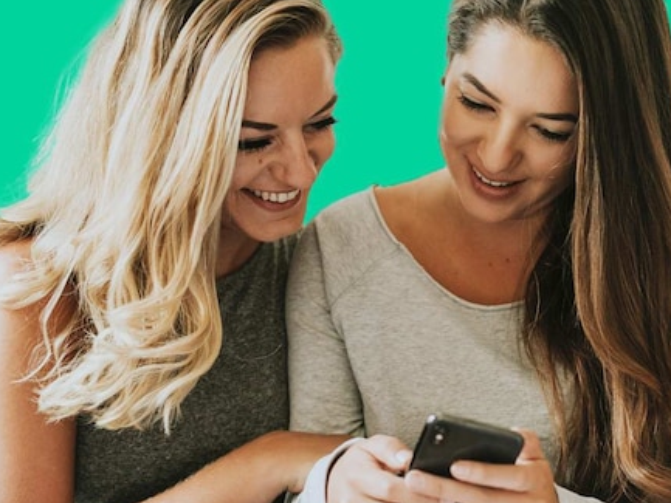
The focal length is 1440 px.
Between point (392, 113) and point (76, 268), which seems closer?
point (76, 268)

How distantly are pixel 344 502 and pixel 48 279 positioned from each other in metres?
0.38

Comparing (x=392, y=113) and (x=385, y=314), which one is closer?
(x=385, y=314)

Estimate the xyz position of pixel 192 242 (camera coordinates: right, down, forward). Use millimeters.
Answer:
(-141, -9, 1441)

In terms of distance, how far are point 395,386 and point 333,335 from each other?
9 centimetres

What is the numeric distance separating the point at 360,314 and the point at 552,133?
0.28 m

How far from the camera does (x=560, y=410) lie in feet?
4.98

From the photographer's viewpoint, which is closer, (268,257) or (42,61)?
(268,257)

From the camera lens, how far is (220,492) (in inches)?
55.6

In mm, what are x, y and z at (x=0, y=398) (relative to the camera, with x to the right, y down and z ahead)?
(-327, 144, 1437)

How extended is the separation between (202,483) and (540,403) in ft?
1.21

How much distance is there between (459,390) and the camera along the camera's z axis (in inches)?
60.5

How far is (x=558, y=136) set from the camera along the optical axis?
1.46 meters

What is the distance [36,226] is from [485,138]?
1.58 ft

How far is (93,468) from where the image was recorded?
151 cm

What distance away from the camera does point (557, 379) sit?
152cm

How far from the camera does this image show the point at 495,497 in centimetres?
129

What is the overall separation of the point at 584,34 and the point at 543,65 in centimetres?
5

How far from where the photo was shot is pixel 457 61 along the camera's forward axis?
4.98 ft

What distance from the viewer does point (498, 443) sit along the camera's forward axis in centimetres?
125

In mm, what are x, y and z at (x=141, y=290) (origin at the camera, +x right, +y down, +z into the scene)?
(-195, 39, 1478)
